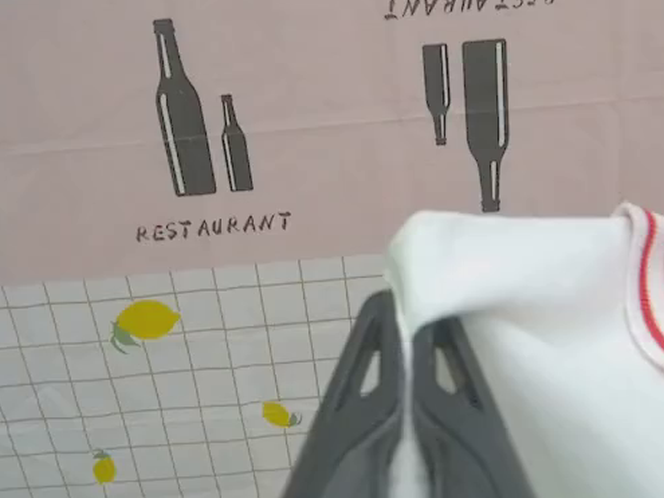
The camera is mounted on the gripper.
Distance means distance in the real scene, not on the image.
dist pixel (281, 156) to pixel (529, 12)	292 mm.
range pixel (303, 304) to pixel (134, 314)	195 mm.
3D distance between pixel (98, 199) and pixel (32, 336)	193 mm.
depth reading for pixel (32, 336)	783 mm.
pixel (529, 12) depth (from camera)	646 mm.
pixel (303, 304) distance from viewpoint	754 mm.
farther from viewpoint pixel (134, 314) vs pixel (413, 34)	Pixel (134, 314).
